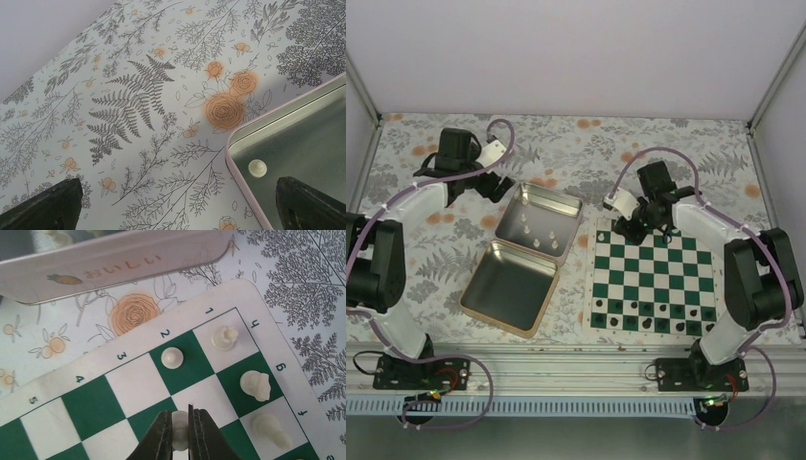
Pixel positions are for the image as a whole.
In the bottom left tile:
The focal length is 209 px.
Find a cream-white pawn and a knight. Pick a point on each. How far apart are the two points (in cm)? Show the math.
Cream-white pawn: pixel (180, 425), depth ≈ 10.4 cm
Knight: pixel (256, 385), depth ≈ 13.2 cm
Difference across the image ≈ 5.1 cm
Depth difference = 13.2 - 10.4 = 2.8 cm
Straight-line distance = √(difference across the image² + depth difference²) = √(5.1² + 2.8²) = 5.8 cm
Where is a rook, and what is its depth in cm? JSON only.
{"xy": [226, 337], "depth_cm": 13.1}
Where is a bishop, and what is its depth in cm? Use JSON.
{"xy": [271, 430], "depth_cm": 13.7}
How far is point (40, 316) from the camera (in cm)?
16.5
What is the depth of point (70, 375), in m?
0.16
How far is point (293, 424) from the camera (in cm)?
15.0
